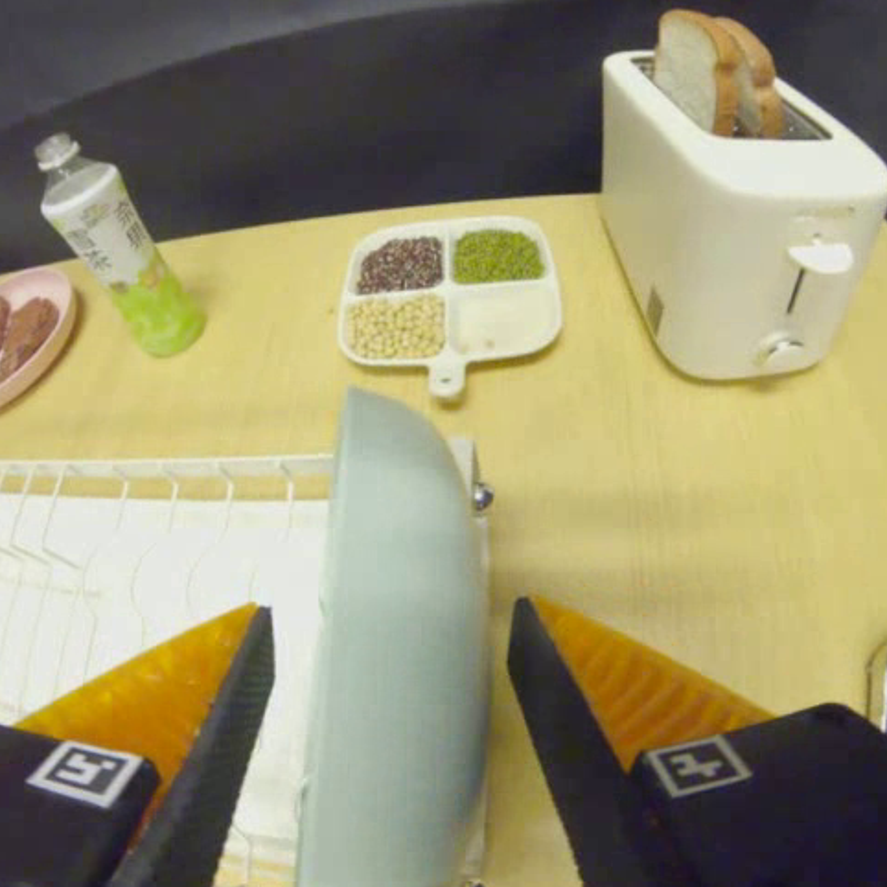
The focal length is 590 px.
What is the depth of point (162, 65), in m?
0.490
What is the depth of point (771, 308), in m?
0.293
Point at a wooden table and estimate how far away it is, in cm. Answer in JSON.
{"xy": [764, 494], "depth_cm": 30.4}
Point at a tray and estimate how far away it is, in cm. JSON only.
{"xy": [453, 291], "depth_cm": 45.1}
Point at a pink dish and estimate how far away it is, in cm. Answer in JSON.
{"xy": [0, 339], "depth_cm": 52.3}
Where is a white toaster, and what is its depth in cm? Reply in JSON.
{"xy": [735, 230], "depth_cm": 26.3}
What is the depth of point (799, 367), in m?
0.334
